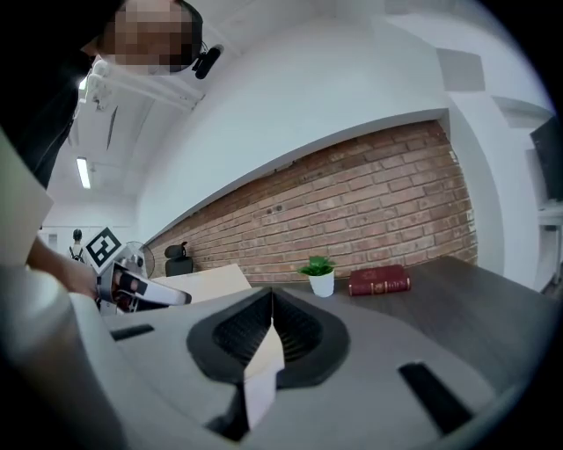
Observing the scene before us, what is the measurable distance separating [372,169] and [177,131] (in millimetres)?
2298

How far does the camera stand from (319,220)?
0.688 meters

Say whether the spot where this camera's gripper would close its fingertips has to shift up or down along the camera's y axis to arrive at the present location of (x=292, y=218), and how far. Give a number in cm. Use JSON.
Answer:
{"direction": "up", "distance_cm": 9.5}

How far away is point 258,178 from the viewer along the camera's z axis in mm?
878

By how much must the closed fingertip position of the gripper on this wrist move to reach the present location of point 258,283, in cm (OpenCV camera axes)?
(-11.3, 34.2, 75.9)

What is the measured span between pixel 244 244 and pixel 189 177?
0.845 metres

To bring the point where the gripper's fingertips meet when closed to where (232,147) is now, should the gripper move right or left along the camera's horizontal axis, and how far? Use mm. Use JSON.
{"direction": "left", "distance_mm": 289}

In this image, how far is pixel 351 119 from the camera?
1.525 feet

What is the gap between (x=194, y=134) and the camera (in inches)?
43.36

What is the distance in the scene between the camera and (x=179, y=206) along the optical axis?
119.7cm

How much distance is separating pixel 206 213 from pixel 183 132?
1176mm

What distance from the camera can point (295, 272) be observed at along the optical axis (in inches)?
29.60

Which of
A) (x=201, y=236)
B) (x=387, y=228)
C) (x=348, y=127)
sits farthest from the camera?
(x=201, y=236)

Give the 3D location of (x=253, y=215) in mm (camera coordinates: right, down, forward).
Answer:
(-150, -68, 897)

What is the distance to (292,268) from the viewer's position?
2.494 feet

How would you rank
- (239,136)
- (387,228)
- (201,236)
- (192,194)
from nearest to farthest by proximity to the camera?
(387,228) → (239,136) → (192,194) → (201,236)

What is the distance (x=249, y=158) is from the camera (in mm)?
742

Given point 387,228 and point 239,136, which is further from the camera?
point 239,136

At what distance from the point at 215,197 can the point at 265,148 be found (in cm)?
54.1

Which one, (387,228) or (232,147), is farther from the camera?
(232,147)

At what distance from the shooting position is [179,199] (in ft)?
3.952

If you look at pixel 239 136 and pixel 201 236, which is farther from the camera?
pixel 201 236

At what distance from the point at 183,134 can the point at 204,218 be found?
1.166 meters

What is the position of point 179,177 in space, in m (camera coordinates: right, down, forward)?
(-1.033, -0.526, 1.213)

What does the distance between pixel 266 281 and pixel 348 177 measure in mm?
789

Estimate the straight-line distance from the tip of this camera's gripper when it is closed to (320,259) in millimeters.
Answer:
506

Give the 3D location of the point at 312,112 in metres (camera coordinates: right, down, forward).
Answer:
(0.189, -0.585, 0.550)
